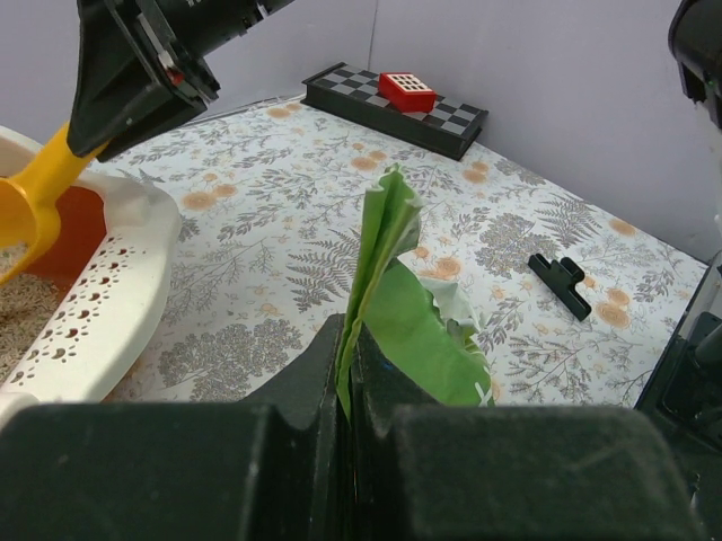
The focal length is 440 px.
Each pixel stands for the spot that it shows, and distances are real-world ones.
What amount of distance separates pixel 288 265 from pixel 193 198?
16.9 cm

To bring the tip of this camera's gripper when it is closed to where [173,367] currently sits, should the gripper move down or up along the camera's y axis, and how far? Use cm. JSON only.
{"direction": "down", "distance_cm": 6.5}

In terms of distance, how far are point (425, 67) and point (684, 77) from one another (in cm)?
62.6

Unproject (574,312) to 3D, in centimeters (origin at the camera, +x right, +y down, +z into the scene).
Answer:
(26.1, 4.5, 51.6)

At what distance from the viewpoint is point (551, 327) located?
0.50m

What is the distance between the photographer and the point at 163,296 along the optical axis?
0.32m

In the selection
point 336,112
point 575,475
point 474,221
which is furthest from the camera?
point 336,112

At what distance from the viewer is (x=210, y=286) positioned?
46.5cm

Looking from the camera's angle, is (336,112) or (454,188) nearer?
(454,188)

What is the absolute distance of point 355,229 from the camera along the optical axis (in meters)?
0.57

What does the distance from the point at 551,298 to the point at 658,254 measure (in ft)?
0.78

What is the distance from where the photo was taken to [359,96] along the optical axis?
0.79 m

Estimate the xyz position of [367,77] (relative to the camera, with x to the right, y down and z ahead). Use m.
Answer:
(0.030, -0.387, 0.864)

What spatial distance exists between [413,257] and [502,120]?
1.404 ft

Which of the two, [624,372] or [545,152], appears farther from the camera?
[545,152]

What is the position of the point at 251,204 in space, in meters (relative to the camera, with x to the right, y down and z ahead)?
(-0.132, -0.092, 0.577)

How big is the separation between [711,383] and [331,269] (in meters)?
0.42

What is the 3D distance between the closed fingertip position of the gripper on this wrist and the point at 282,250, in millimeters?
384

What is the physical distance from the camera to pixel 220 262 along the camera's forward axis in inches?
19.45

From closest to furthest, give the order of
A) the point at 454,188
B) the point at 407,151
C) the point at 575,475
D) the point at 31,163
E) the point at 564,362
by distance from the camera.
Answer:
the point at 575,475 < the point at 31,163 < the point at 564,362 < the point at 454,188 < the point at 407,151

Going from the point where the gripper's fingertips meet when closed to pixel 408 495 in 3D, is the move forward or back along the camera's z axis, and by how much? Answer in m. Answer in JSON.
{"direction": "back", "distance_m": 0.118}

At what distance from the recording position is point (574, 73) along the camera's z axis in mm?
703

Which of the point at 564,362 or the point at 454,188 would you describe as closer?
the point at 564,362

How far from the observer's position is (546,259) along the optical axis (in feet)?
1.93

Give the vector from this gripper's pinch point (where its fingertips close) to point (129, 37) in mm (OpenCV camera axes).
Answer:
(-133, -161, 115)

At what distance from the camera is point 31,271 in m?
0.43

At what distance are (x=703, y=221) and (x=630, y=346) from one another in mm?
327
